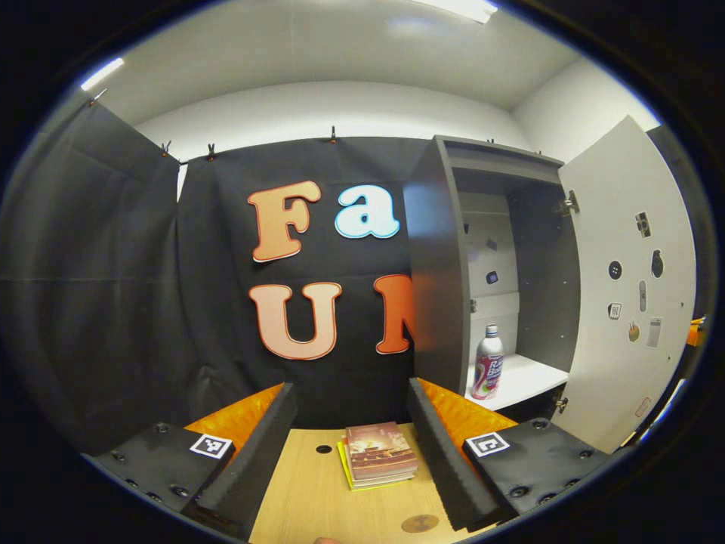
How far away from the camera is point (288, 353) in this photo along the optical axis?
2.617 feet

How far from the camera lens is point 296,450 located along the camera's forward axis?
60.4 centimetres

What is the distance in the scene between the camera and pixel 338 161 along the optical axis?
2.919 feet

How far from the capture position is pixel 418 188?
0.558 meters

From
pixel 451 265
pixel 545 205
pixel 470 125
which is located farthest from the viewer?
pixel 470 125

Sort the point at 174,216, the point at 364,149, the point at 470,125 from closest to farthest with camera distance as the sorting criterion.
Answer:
1. the point at 174,216
2. the point at 364,149
3. the point at 470,125

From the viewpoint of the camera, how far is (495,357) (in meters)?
0.435

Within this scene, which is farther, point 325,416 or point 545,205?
point 325,416

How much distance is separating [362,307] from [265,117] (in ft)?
4.311

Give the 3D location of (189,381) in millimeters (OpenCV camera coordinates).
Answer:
(-599, 435, 602)

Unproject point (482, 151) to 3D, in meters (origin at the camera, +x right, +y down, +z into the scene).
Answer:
(0.271, -0.303, 0.426)

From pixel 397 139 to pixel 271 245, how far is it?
2.506 feet

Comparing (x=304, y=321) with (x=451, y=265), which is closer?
(x=451, y=265)

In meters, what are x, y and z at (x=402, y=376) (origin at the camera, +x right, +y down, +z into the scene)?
(0.146, 0.424, 0.784)

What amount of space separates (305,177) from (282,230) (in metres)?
0.264

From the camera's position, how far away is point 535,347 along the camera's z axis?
578 millimetres

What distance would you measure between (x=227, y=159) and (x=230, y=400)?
1.140 metres

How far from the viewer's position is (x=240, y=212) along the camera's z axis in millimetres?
820

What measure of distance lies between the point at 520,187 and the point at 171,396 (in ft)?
4.286

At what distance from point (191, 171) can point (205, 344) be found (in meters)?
0.828

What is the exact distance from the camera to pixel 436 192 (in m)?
0.447

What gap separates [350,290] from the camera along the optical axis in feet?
2.667

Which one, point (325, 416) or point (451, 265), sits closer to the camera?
point (451, 265)
